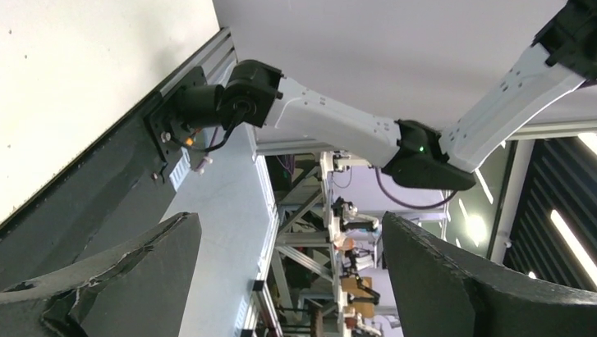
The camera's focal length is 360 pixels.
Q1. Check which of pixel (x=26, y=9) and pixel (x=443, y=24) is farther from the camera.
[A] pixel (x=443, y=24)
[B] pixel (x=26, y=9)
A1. A

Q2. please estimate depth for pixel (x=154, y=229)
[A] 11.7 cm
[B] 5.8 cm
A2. A

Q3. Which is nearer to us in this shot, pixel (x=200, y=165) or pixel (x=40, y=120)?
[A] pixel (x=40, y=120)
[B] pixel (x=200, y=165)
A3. A

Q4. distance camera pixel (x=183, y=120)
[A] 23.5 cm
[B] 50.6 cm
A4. B

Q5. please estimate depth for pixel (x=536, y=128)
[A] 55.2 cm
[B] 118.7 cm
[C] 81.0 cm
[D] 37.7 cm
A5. C

